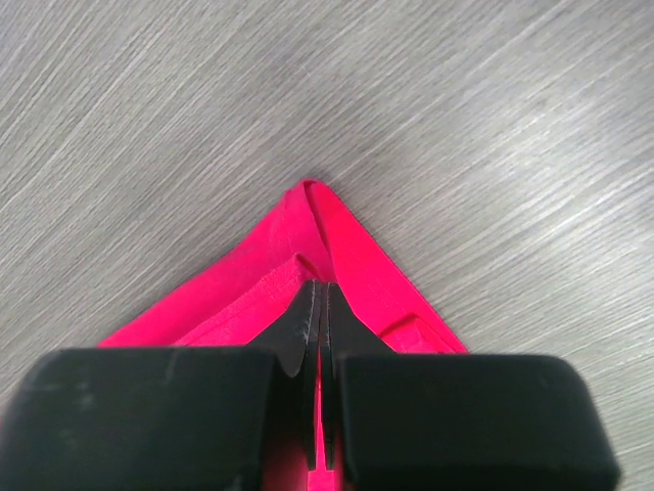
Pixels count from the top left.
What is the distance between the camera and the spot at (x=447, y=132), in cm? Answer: 20.7 centimetres, roughly.
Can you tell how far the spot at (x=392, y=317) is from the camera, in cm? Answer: The depth is 23.4 centimetres.
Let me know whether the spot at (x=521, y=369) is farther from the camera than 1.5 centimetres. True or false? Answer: True.
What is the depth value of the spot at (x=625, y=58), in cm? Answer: Maybe 18.3 centimetres.
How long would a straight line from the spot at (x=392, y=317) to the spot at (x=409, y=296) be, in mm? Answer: It's about 16 millimetres.
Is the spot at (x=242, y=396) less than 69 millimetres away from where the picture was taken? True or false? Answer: True.
